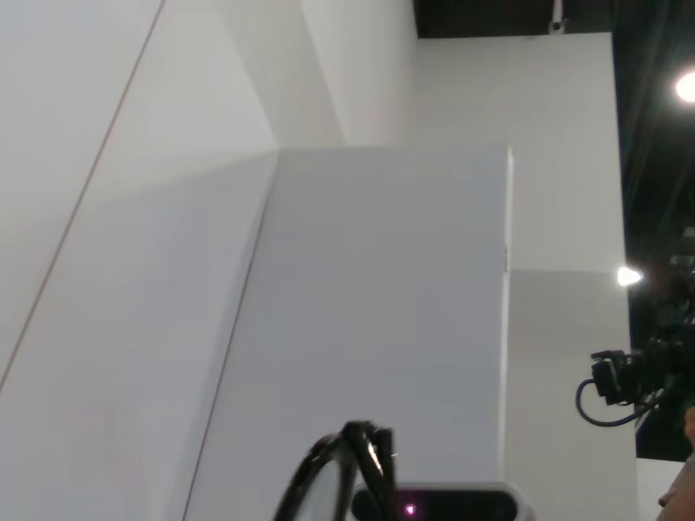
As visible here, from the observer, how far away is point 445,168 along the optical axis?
963 millimetres

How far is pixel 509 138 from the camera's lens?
7.343 feet

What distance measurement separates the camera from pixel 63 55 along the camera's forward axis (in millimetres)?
573

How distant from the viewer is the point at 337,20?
149.6 centimetres

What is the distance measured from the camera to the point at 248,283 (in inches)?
35.76

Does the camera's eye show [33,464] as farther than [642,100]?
No

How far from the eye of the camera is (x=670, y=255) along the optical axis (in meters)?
4.224

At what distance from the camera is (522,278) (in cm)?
191.6

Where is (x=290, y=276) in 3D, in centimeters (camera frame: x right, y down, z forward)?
(-6.8, 1.7, 90.2)

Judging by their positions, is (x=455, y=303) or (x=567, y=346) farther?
(x=567, y=346)

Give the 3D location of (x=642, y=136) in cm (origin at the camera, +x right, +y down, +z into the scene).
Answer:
(174.8, -73.9, 386.8)

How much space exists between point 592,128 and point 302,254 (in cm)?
160.5

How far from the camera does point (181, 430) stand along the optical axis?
75.4cm

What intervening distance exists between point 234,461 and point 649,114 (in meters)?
3.675

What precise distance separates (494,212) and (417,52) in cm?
181.0

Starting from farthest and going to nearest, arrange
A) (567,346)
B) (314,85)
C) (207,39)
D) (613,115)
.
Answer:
(613,115) > (567,346) > (314,85) > (207,39)

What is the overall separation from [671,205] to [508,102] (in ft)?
7.110

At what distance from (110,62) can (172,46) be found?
126 mm

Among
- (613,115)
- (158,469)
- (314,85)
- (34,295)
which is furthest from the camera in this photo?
(613,115)

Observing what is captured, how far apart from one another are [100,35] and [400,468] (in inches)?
21.08

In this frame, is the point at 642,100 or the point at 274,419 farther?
the point at 642,100

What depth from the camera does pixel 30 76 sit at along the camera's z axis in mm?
537

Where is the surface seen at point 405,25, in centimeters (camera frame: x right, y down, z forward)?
(22.5, -82.3, 229.7)
